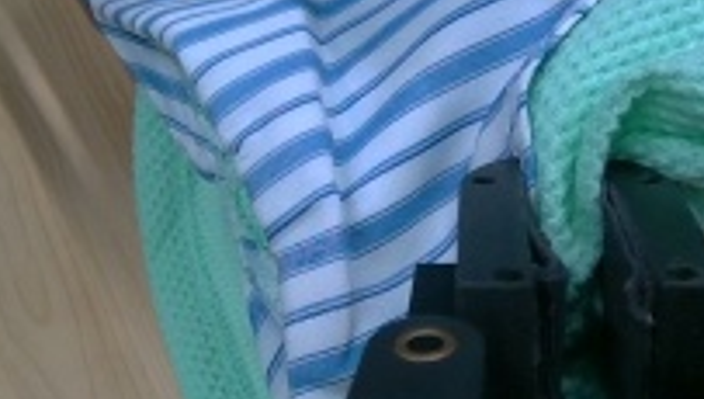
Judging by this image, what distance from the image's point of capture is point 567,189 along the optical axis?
89mm

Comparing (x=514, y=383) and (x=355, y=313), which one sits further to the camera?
(x=355, y=313)

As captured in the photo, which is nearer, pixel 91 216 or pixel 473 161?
pixel 473 161

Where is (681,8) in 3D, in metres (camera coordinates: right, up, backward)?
(0.043, 0.025, -0.093)

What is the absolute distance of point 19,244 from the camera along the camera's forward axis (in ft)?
1.02

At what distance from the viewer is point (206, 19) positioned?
5.03 inches

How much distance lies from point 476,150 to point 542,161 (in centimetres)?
1.4

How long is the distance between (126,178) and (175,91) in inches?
7.45

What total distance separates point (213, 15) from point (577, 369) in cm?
8.2

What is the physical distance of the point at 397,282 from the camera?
0.10 m

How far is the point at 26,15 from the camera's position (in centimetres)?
38.2

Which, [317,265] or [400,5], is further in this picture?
[400,5]

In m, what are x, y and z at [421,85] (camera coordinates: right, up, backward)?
(0.011, 0.017, -0.113)

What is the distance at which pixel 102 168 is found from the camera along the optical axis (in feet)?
1.08

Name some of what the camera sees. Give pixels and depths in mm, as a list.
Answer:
- striped cloth [352,50]: 125 mm

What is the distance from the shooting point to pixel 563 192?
8.9 cm

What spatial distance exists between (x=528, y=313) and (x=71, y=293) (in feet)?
0.83

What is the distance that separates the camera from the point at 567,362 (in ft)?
0.29
